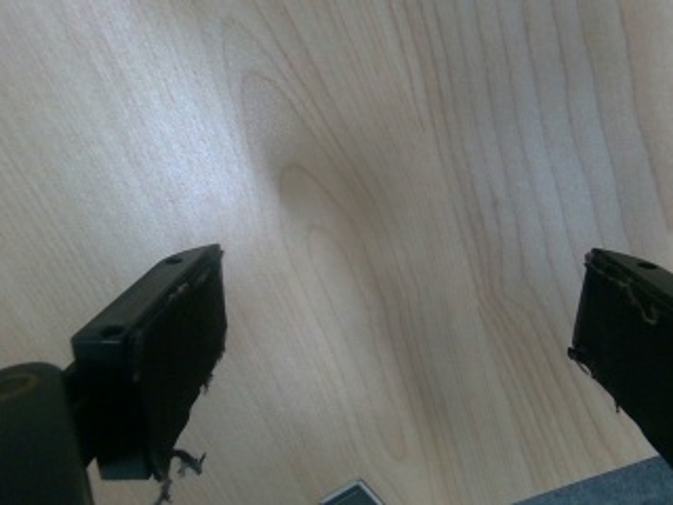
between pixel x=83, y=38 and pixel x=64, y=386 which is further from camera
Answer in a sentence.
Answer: Between pixel x=83, y=38 and pixel x=64, y=386, the greater distance from the camera belongs to pixel x=83, y=38.
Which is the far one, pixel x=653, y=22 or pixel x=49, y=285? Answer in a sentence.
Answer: For pixel x=653, y=22 versus pixel x=49, y=285, the deeper object is pixel x=49, y=285.
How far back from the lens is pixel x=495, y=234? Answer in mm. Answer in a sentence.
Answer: The camera sees pixel x=495, y=234 at a depth of 153 millimetres.
